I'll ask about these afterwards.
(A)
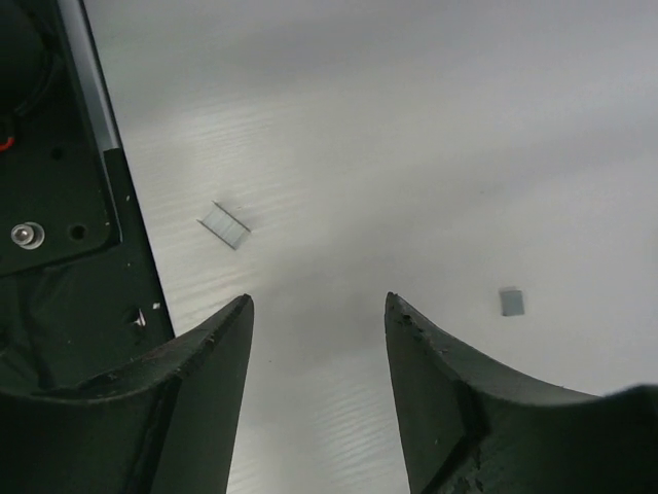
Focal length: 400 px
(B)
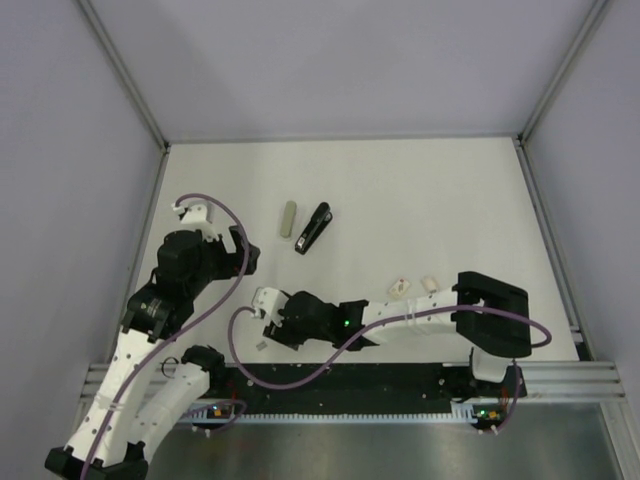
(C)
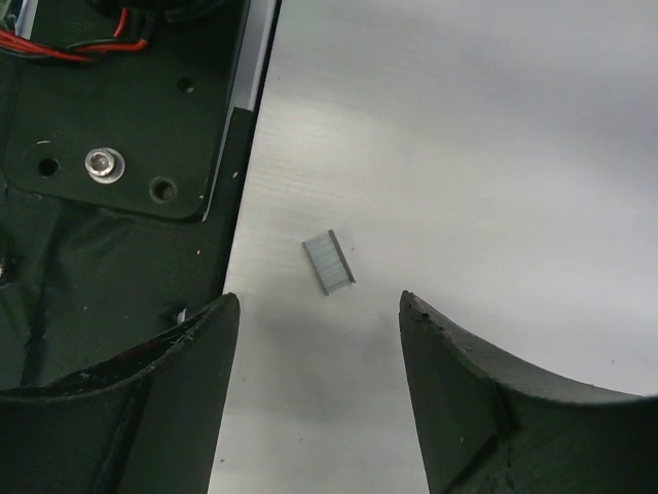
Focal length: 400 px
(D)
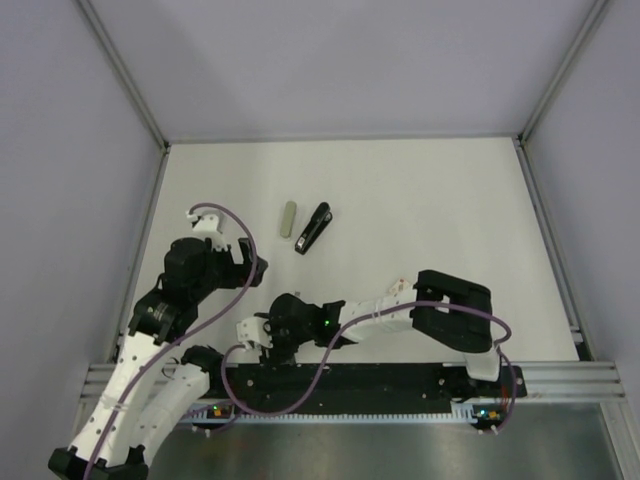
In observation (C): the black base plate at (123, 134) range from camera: 14.7 centimeters
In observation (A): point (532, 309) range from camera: 21.8 centimeters
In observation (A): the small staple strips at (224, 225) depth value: 20.8 centimeters
